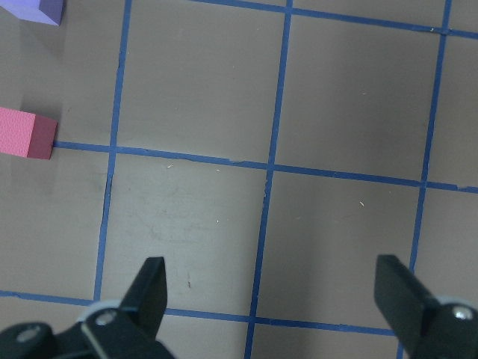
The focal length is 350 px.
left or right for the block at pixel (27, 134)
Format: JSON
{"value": "left"}
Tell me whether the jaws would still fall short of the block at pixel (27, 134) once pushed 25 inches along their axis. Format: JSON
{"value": false}
